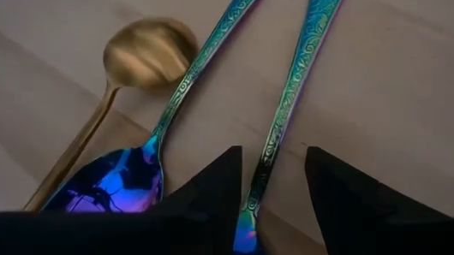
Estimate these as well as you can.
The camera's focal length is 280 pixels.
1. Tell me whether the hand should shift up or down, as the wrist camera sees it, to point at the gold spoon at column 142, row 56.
up
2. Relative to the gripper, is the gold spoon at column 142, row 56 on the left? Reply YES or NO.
YES
